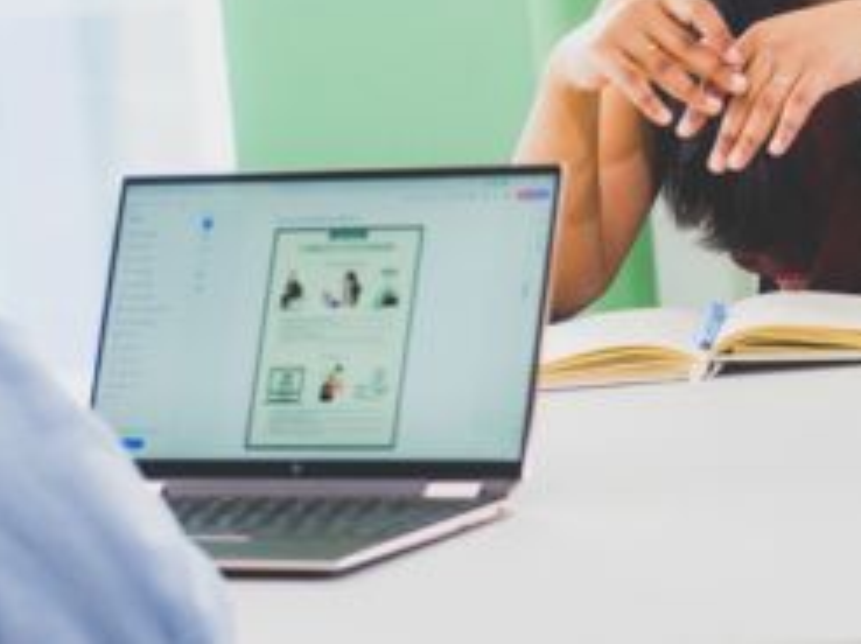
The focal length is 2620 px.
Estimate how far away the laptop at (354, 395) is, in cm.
184.8
